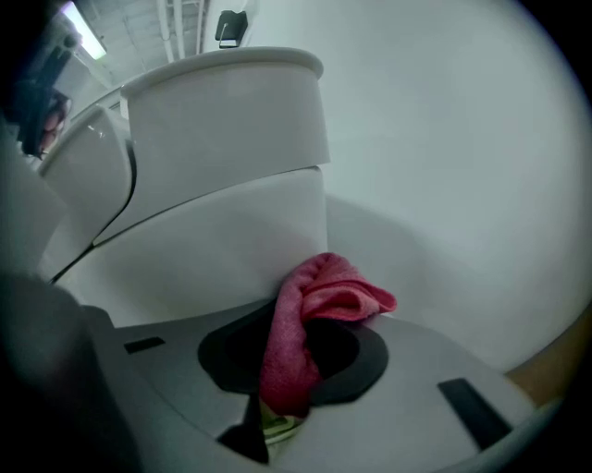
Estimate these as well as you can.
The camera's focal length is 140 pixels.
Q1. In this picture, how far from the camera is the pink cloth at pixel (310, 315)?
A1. 8.2 centimeters

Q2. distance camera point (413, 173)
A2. 14.3 centimeters

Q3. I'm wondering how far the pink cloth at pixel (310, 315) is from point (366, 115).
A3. 25.4 centimeters

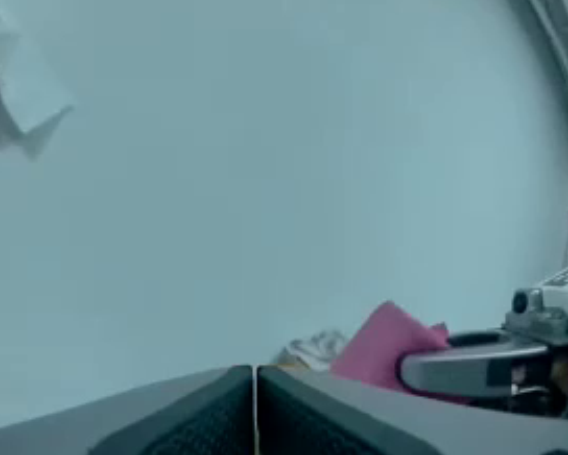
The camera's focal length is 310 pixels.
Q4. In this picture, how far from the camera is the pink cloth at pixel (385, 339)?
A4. 21.7 centimeters

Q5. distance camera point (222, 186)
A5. 61.4 centimeters

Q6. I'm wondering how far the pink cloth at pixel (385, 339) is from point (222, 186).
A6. 47.1 centimeters

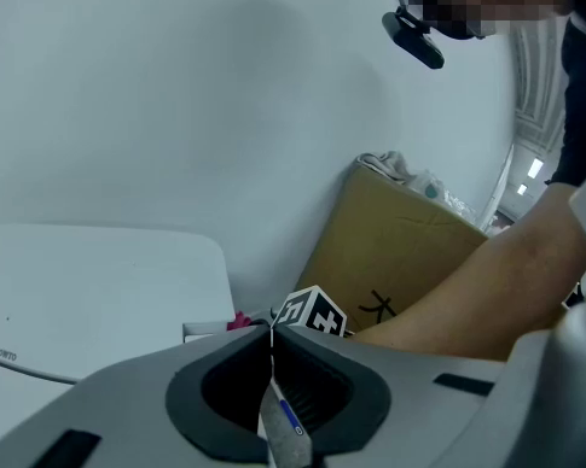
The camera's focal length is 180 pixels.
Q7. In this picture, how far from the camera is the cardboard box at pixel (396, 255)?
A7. 32.8 centimeters

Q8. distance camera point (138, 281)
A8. 13.9 centimeters

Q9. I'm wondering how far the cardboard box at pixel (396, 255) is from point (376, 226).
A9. 7.4 centimeters

